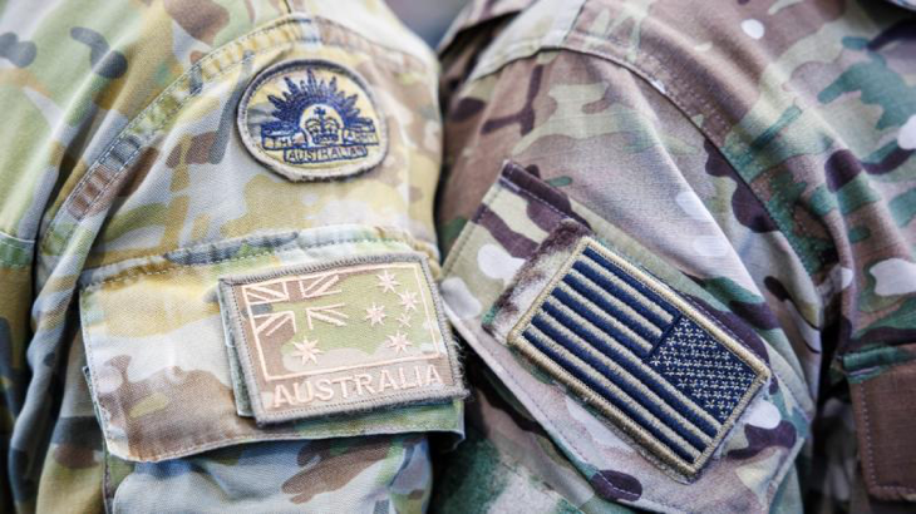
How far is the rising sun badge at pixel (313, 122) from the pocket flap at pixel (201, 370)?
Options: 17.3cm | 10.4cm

10.4cm

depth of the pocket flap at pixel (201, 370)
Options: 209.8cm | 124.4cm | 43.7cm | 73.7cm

43.7cm

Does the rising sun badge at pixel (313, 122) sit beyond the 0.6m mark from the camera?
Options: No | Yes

No

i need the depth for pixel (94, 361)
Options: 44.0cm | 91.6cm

44.0cm

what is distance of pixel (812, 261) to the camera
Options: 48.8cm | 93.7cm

48.8cm

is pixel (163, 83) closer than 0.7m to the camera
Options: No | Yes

Yes

